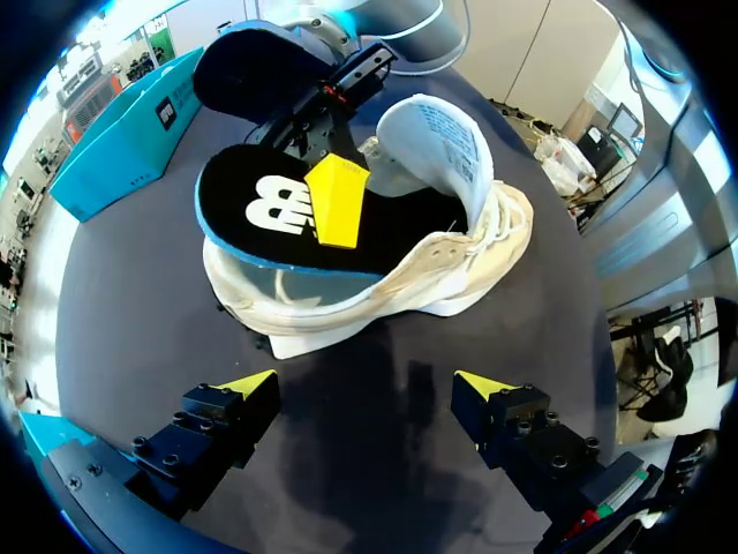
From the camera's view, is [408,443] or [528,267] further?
[528,267]

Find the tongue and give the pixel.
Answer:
(444, 133)

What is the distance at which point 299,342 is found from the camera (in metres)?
0.191

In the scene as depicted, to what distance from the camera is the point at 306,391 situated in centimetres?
18.5

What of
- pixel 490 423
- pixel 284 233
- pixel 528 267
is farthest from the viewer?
pixel 528 267

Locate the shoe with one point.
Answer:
[461,266]

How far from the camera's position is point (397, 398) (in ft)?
0.616

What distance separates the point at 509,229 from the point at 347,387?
0.185 meters

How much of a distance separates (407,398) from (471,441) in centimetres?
7.9

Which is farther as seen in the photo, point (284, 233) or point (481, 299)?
point (481, 299)

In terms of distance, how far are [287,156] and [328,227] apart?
0.043 meters

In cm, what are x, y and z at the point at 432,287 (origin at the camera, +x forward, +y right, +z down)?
(15.7, 4.4, 0.4)

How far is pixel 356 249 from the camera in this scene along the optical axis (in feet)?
0.373

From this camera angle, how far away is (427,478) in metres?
0.161

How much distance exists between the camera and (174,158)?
27.6cm

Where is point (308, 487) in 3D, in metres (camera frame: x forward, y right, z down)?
(0.153, -0.051, 0.179)

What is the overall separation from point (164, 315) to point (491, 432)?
29.2 cm

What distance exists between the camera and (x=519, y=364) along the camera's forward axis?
20.2cm

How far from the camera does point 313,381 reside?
18.9 cm
